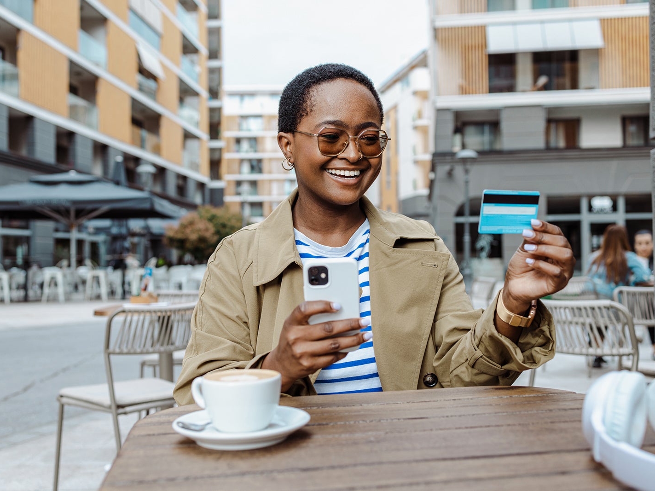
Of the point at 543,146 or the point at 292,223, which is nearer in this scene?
the point at 292,223

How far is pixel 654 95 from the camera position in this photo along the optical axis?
2470 mm

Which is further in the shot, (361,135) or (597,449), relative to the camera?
(361,135)

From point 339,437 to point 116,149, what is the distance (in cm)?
2410

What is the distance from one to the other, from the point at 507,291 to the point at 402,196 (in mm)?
37582

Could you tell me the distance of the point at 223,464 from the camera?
873 millimetres

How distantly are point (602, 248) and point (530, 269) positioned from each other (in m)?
5.64

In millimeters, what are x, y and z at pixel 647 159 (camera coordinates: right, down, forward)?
(10326, -2780, 19090)

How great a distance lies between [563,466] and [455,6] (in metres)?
20.8

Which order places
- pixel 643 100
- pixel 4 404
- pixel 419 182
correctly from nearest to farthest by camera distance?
1. pixel 4 404
2. pixel 643 100
3. pixel 419 182

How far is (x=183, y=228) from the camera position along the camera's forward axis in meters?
15.9

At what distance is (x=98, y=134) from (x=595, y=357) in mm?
20085

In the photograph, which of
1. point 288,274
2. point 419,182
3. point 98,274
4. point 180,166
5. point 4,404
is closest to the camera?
point 288,274

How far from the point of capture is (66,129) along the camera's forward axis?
1982 cm

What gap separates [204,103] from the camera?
33.9 m

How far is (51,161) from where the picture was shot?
61.8ft

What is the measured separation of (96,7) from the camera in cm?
2178

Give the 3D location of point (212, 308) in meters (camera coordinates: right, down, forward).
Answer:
(-0.32, 0.17, 1.61)

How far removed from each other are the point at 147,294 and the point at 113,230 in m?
14.4

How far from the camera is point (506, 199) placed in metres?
1.30

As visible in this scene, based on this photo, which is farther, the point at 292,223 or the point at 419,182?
the point at 419,182

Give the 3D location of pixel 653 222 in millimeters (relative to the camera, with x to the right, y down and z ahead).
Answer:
(1377, -95, 2496)

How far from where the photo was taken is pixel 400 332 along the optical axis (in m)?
1.66
